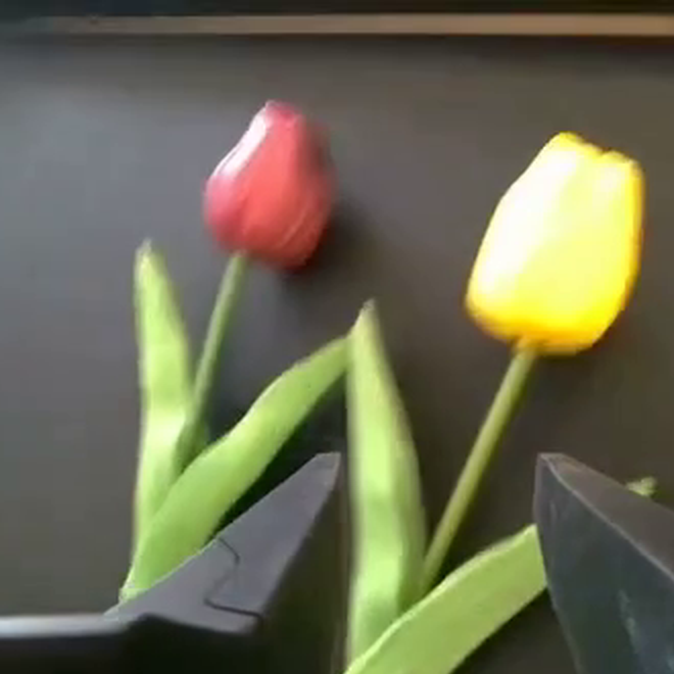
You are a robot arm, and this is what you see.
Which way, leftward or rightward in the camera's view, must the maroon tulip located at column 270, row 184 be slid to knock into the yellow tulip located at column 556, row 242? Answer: rightward
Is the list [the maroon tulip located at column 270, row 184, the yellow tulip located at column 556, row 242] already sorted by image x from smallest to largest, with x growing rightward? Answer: yes
